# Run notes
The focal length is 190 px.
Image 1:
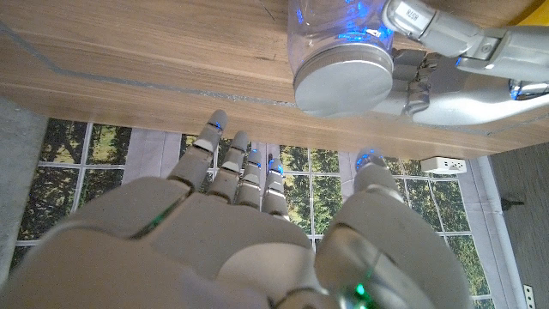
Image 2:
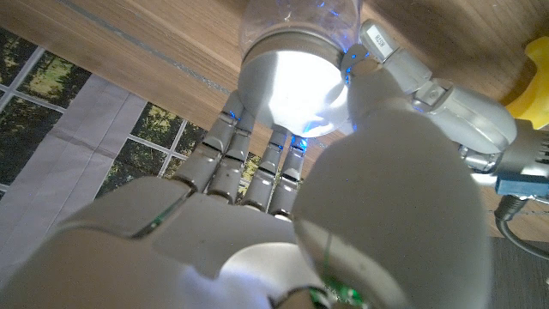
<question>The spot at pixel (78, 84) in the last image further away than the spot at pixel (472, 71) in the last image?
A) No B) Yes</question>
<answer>B) Yes</answer>
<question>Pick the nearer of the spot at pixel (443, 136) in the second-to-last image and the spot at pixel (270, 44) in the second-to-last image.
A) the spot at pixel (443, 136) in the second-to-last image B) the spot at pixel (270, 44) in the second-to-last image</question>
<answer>B) the spot at pixel (270, 44) in the second-to-last image</answer>
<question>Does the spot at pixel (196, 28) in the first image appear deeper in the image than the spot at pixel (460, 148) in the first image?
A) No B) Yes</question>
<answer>A) No</answer>
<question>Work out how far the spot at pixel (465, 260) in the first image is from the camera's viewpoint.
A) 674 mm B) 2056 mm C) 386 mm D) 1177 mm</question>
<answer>A) 674 mm</answer>
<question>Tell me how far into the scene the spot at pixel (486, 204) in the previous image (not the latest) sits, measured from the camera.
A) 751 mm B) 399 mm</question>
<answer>A) 751 mm</answer>
